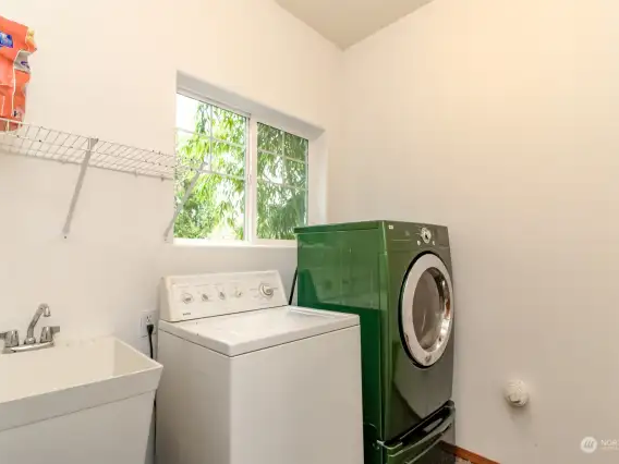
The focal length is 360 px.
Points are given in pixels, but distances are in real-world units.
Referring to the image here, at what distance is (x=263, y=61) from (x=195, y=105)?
493 mm

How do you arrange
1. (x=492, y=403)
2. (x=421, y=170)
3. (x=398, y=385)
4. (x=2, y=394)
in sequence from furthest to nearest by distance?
(x=421, y=170)
(x=492, y=403)
(x=398, y=385)
(x=2, y=394)

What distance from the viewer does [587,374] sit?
5.22 ft

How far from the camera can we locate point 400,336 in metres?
1.60

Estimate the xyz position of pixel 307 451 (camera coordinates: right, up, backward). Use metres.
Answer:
(-0.01, -0.77, -1.27)

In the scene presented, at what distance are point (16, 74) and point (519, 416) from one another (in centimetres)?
246

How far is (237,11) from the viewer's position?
79.2 inches

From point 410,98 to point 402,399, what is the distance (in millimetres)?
1740

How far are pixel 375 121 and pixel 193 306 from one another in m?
1.70

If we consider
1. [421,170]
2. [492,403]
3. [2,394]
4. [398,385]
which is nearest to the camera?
[2,394]

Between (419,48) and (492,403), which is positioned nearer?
(492,403)

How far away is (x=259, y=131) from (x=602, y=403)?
2.25 meters

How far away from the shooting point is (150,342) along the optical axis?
1.58 meters

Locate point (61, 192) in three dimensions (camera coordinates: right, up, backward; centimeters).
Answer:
(-93, 15, -136)

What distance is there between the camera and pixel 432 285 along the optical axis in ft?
6.24

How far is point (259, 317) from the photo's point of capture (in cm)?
161

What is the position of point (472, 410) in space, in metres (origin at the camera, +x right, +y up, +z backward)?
(0.87, -0.95, -1.93)

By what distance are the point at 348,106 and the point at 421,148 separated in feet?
2.38

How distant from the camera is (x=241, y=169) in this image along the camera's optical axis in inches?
87.6

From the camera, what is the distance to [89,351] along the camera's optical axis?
133 cm

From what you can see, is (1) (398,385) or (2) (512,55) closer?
(1) (398,385)

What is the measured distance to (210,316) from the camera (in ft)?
5.21
